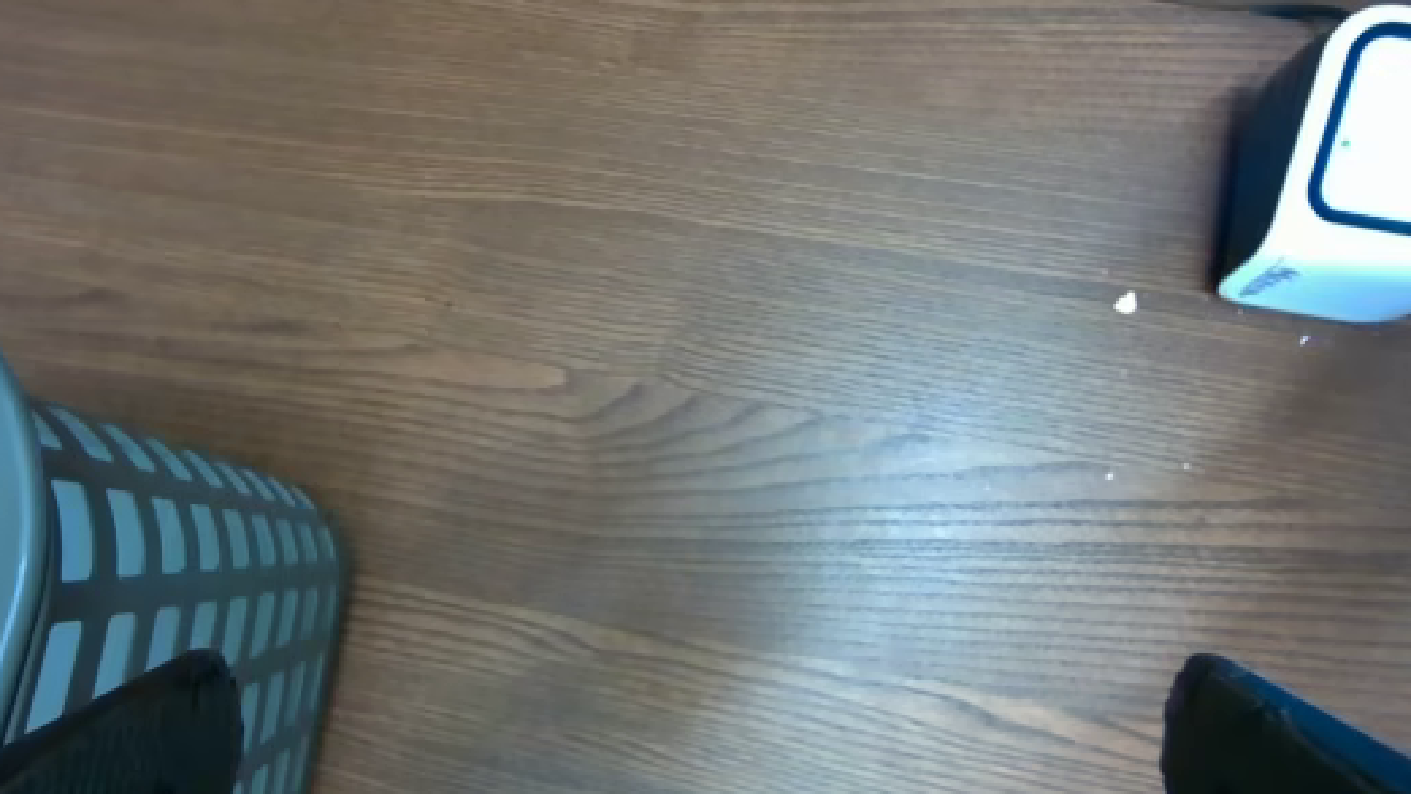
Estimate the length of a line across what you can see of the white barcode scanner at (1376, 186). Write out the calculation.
Real size ≈ 14.2 cm
Edge pixels: (1354, 320), (1406, 7)
Size in the image = √((1406 − 1354)² + (320 − 7)²) = 317 px
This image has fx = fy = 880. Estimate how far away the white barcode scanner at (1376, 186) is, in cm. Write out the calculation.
Distance from the camera = focal length × real size ÷ size in the image = 880 × 14.2 ÷ 317 = 39.4 cm
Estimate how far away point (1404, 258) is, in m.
0.388
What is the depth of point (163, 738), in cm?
8.1
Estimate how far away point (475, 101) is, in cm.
48.7
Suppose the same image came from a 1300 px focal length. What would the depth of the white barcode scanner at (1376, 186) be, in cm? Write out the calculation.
Distance from the camera = focal length × real size ÷ size in the image = 1300 × 14.2 ÷ 317 = 58.2 cm
